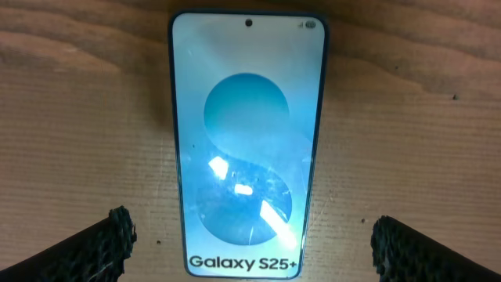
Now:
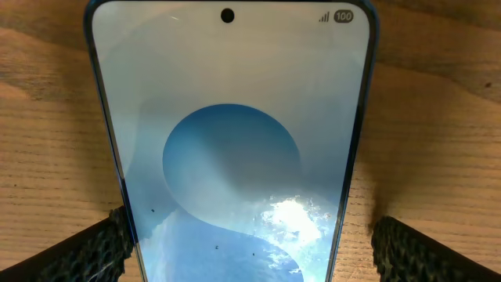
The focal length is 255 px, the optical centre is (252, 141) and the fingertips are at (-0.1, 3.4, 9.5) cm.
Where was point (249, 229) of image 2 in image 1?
[256, 160]
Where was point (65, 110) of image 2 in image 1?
[142, 79]
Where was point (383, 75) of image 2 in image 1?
[336, 60]
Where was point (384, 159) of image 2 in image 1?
[341, 114]
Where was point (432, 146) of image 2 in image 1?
[369, 106]
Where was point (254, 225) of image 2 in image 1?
[259, 157]
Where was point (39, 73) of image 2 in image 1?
[130, 56]
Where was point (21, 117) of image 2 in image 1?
[114, 84]
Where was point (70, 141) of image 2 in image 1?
[142, 101]
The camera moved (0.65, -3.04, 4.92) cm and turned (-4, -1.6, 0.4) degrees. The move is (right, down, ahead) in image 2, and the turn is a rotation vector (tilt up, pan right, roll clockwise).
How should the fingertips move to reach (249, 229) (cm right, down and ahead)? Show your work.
In image 1: (256, 160)
Lens distortion: small
With the camera's turn undone = (256, 160) rotated by (4, 1.6, -0.4) degrees = (263, 142)
Disparity in y = 142 - 229 = -87 px
Pixels from centre = 142 - 141 = 1 px
Depth = (focal length * move down - pixels from centre * move ahead) / disparity = (255 * (-3.04) - 1 * 4.92) / (-87) = (-775.2 - 4.92) / (-87) = -780.12 / (-87) = 9.0 cm
Right of the camera = (x - centre x) * depth / focal length = (249 - 252) * 9.0 / 255 = -0.1 cm
Down from the camera = (y - centre y) * depth / focal length = (229 - 141) * 9.0 / 255 = 3.1 cm
From the fingertips = (right, down, depth) - fingertips = (-0.1, 3.1, 9.0) - (-0.1, 3.4, 9.5) = (0.0, -0.3, -0.5) cm
Between the fingers? yes
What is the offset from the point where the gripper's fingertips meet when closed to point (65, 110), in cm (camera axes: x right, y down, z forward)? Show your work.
In image 1: (142, 79)
Lens distortion: small
With the camera's turn undone = (142, 79) rotated by (4, 1.6, -0.4) degrees = (148, 61)
Disparity in x = 148 - 65 = 83 px
Pixels from centre = 148 - 252 = -104 px
Depth = (focal length * move right - pixels from centre * move ahead) / disparity = (255 * 0.65 - (-104) * 4.92) / 83 = (165.75 - (-511.68)) / 83 = 677.43 / 83 = 8.2 cm
Right of the camera = (x - centre x) * depth / focal length = (65 - 252) * 8.2 / 255 = -6.0 cm
Down from the camera = (y - centre y) * depth / focal length = (110 - 141) * 8.2 / 255 = -1.0 cm
From the fingertips = (right, down, depth) - fingertips = (-6.0, -1.0, 8.2) - (-0.1, 3.4, 9.5) = (-5.9, -4.4, -1.3) cm
Between the fingers? no
